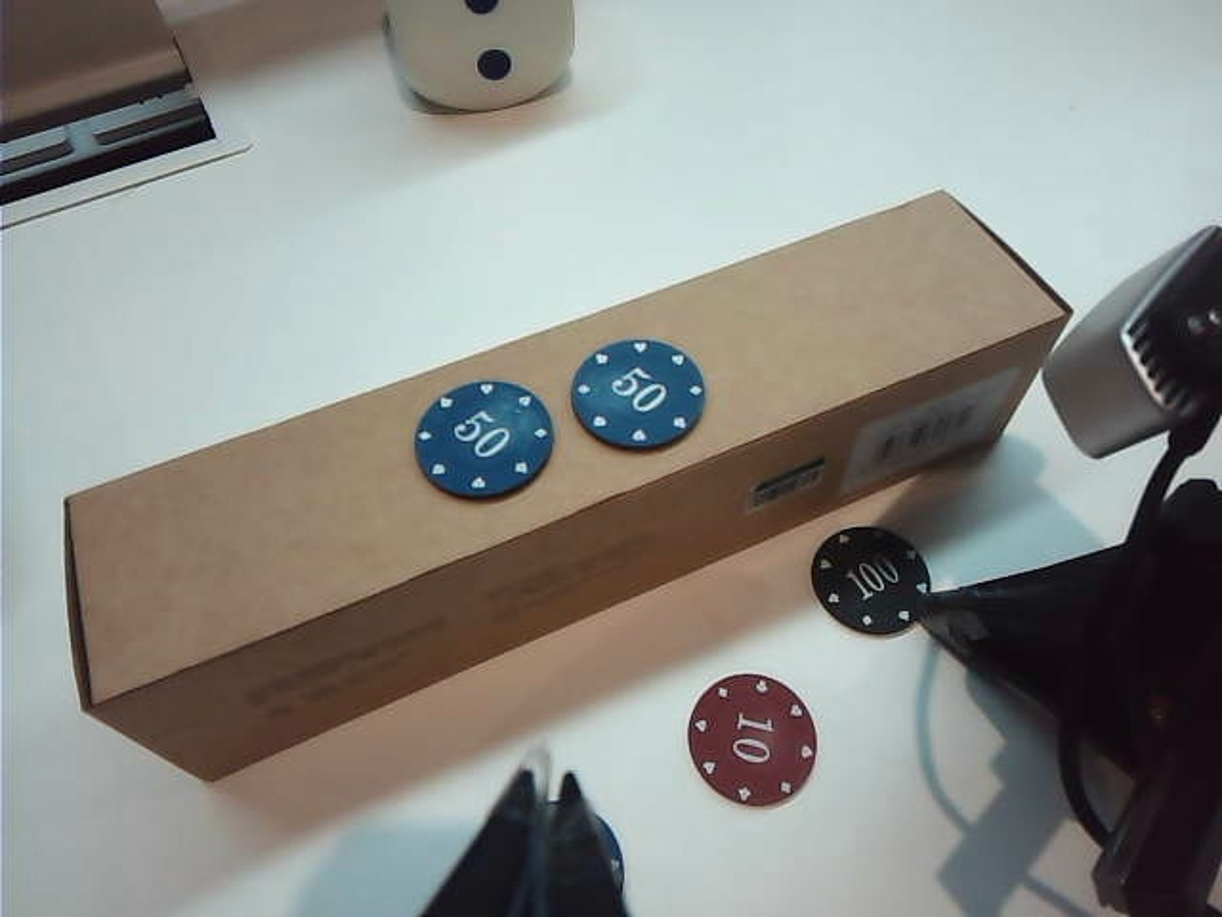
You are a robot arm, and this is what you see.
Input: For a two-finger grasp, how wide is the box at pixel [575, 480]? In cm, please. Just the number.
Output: 8.9
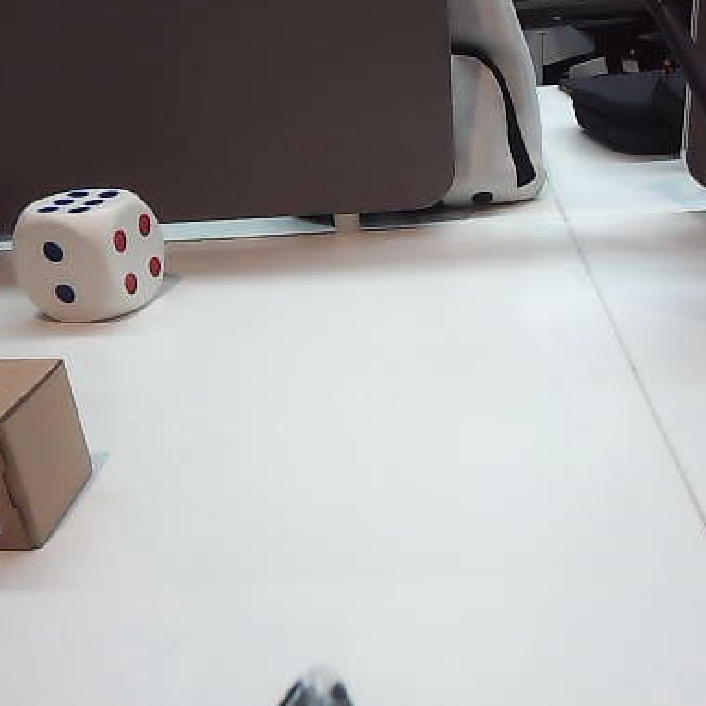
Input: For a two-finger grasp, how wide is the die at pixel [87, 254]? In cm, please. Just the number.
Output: 11.0
